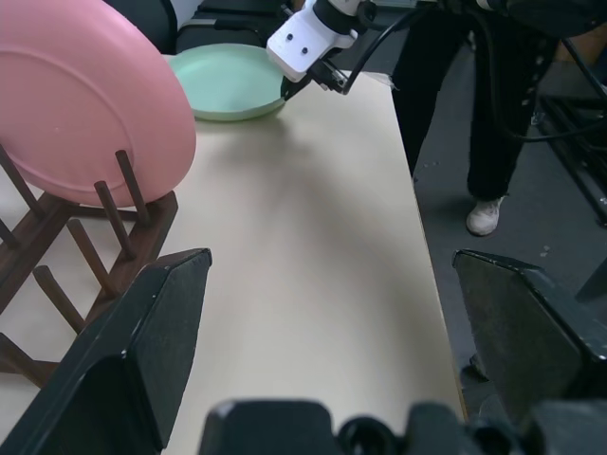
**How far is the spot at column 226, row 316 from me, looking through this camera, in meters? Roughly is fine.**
About 0.28 m.

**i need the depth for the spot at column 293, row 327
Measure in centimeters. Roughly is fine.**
About 28 cm.

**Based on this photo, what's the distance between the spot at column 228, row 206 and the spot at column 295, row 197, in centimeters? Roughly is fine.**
About 7 cm.

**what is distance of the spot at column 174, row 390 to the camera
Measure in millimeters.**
About 75 mm.

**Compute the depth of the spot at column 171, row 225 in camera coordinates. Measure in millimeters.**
About 335 mm.

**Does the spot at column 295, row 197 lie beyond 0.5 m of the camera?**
No.

